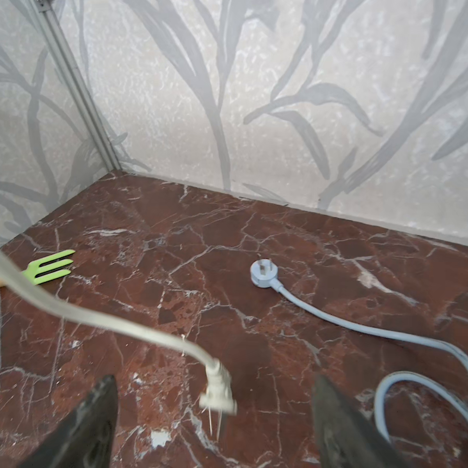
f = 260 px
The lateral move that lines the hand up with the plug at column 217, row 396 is 0.004 m right.
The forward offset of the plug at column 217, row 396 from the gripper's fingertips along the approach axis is 0.110 m.
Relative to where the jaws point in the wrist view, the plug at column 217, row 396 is 0.170 m down.
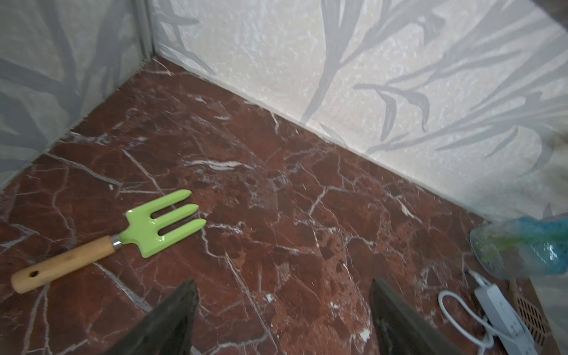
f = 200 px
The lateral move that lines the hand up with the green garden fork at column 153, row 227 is 0.183 m left.
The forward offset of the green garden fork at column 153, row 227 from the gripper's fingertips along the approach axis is 0.159 m.
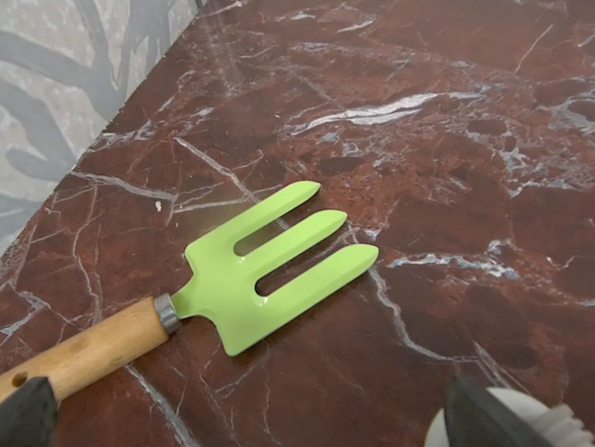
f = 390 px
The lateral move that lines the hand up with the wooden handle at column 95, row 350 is 0.071 m left.
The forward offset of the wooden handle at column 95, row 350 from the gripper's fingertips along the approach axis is 0.065 m.
